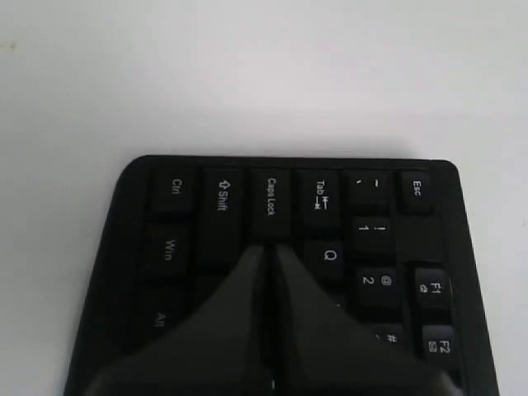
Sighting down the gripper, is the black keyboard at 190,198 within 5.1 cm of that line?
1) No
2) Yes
2
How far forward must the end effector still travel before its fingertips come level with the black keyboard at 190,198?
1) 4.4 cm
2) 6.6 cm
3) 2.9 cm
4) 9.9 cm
1
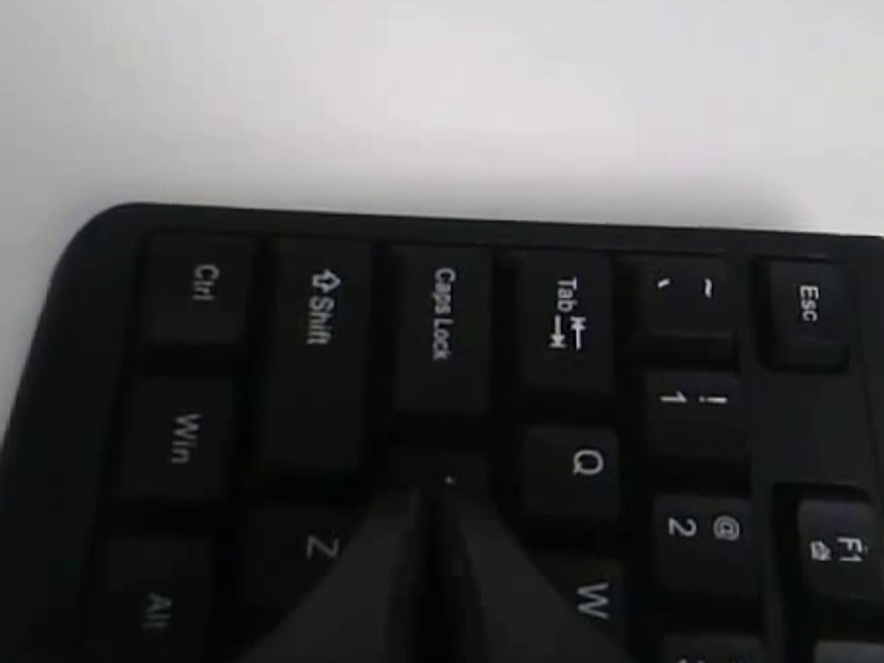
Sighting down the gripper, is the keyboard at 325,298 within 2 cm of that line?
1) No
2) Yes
1
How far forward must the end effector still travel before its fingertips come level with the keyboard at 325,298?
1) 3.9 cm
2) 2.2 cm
1
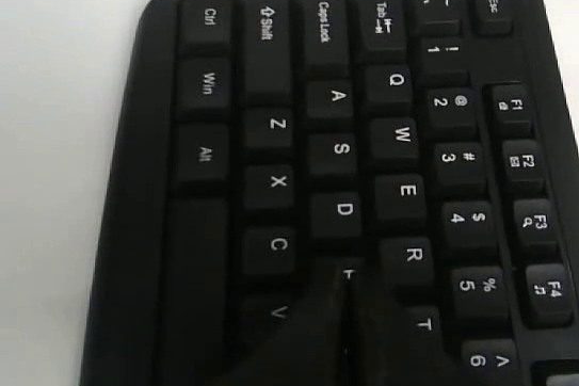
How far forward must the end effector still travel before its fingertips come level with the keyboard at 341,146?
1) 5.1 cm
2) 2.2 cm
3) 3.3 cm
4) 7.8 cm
1
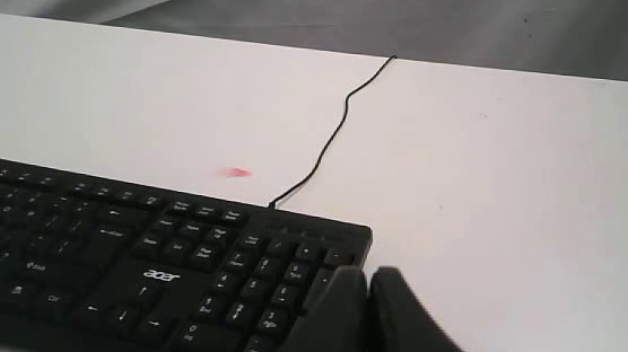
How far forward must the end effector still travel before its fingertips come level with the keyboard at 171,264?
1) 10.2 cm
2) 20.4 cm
2
